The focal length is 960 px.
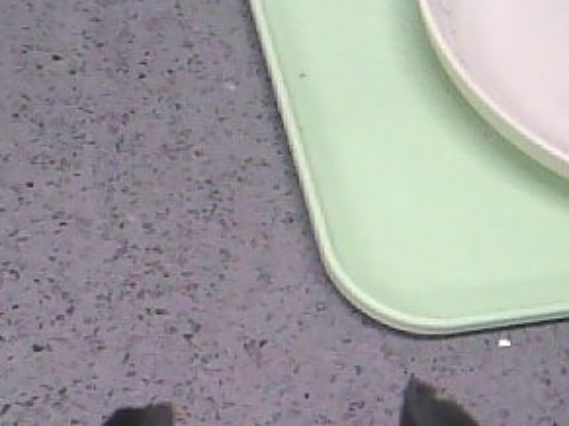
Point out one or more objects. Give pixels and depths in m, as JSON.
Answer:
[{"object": "tray", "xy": [360, 147], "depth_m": 0.344}, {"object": "plate", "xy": [489, 30], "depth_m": 0.383}]

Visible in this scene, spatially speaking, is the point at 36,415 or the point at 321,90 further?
the point at 321,90

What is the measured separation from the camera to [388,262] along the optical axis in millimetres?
317

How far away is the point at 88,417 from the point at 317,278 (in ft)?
0.280

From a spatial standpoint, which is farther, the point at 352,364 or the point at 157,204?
the point at 157,204

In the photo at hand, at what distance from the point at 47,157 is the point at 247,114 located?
0.072 metres

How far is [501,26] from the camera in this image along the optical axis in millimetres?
385

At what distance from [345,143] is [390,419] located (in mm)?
105

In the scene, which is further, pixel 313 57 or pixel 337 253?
pixel 313 57

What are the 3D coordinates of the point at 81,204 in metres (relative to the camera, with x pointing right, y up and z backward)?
(-0.067, 0.003, -0.316)

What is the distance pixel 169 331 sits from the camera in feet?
0.961

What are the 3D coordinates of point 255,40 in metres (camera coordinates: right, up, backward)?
(-0.011, 0.067, -0.372)

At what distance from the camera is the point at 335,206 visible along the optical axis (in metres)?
0.327

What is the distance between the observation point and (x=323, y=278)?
0.312 meters

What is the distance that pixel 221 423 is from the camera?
0.278 meters

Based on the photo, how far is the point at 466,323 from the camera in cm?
29.4

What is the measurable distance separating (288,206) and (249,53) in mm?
72

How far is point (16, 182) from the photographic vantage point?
0.318 metres
